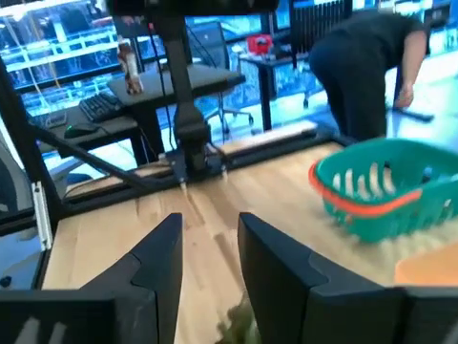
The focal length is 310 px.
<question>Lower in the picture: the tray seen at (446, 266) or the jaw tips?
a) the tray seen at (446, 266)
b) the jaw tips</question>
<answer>a)</answer>
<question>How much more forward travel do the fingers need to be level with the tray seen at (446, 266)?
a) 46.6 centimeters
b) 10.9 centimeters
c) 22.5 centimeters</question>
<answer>c)</answer>
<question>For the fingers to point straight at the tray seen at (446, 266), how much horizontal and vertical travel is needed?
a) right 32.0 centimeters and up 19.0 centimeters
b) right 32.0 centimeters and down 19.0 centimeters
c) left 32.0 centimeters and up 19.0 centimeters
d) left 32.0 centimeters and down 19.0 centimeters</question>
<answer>b)</answer>
